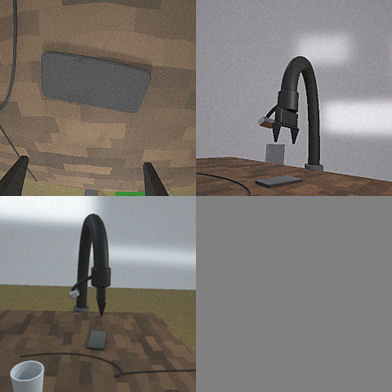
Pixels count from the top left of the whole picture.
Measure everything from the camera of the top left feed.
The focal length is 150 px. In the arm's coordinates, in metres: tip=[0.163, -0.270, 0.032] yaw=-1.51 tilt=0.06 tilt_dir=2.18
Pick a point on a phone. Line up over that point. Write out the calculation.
Phone: at (94, 81)
Spot straight below the gripper: (97, 89)
Gap right in the picture ≈ -0.003 m
Gap up in the picture ≈ 0.012 m
Picture right, in the arm's axes = (cos(yaw), sin(yaw)) = (cos(-1.51), sin(-1.51)) = (0.061, -0.998)
Picture up, in the arm's axes = (-sin(yaw), cos(yaw)) = (0.998, 0.061)
Move = gap right × picture right + gap up × picture up = -0.003 × (0.061, -0.998) + 0.012 × (0.998, 0.061) = (0.012, 0.004) m
Target = tip + move = (0.163, -0.270) + (0.012, 0.004) = (0.175, -0.266) m
Distance to move = √(0.012² + 0.004²) = 0.013 m
Lined up before the move (within 0.02 m)? 0.013 < 0.02, so yes
